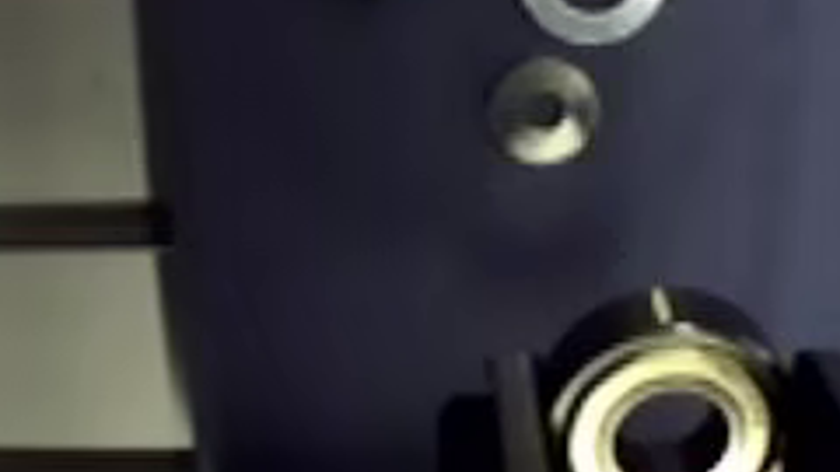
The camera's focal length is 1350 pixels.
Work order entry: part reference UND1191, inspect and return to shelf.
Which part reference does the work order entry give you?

The part reference is UND1191.

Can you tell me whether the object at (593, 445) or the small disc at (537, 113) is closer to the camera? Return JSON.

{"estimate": "object at (593, 445)"}

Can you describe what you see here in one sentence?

A blurry view of a dark bluish surface with a few round metallic pieces on or above it, and pale panels divided by dark bars along the left side.

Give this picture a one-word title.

Rings

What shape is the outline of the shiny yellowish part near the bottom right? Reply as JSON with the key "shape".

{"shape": "ring"}

